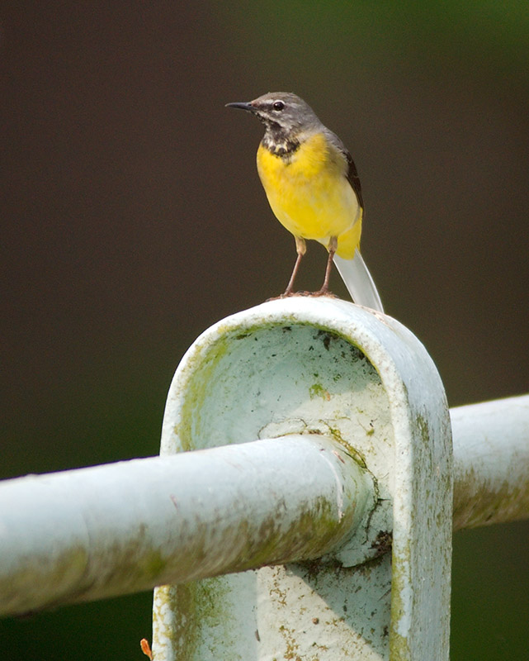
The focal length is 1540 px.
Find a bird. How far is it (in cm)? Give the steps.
Position in the image: (312, 189)
Edge pixels: (269, 92), (366, 306)
Span in pixels = sqrt((366 - 269)^2 + (306 - 92)^2) = 235 px
Physical span: about 9.7 cm
Depth = focal length * physical span / span in pixels = 1540 * 9.7 / 235 = 63.6 cm
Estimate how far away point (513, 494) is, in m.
0.400
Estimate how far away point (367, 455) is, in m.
0.369
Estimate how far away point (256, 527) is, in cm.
33.7
